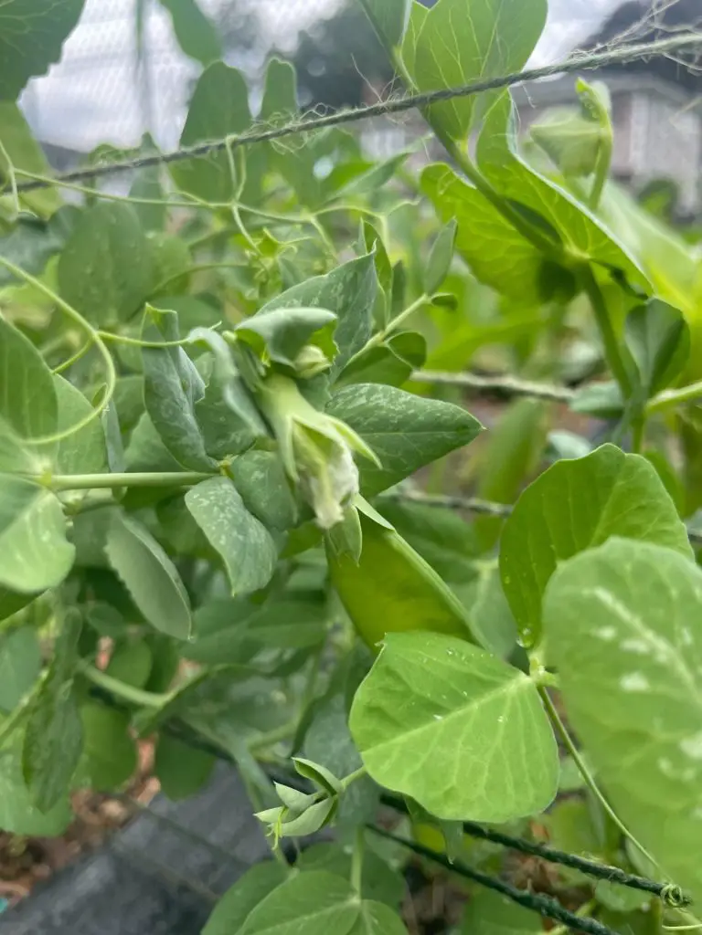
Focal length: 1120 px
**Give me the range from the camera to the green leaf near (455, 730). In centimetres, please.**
I'd say 23.1 centimetres.

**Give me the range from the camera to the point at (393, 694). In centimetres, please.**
I'd say 23.0 centimetres.

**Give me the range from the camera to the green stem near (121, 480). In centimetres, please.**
I'd say 23.0 centimetres.

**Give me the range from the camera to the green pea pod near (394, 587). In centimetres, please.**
I'd say 25.0 centimetres.

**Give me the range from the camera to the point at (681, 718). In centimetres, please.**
I'd say 18.5 centimetres.

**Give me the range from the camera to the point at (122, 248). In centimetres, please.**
I'd say 32.8 centimetres.

